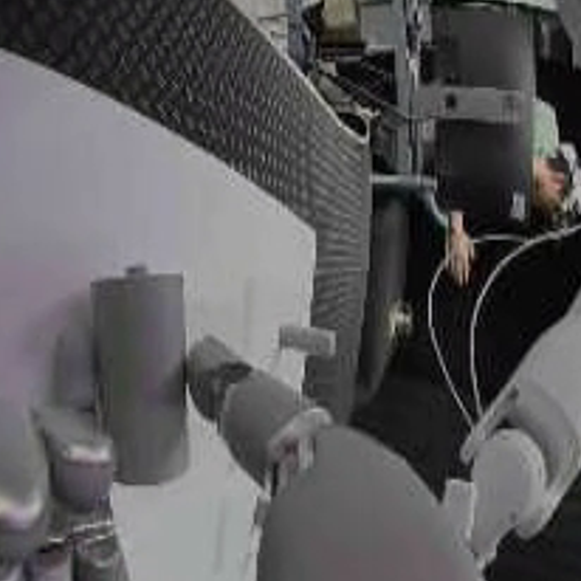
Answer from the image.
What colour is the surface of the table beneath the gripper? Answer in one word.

White

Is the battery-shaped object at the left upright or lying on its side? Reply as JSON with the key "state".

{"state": "upright"}

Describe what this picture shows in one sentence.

A grey robotic hand is beside a grey cylinder with a small nub on top at a white surface edged by a dark textured panel, with a person's hand, pale cables and dark equipment in the background.

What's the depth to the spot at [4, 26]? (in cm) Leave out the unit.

9.4

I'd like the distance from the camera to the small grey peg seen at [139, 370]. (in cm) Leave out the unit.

11.7

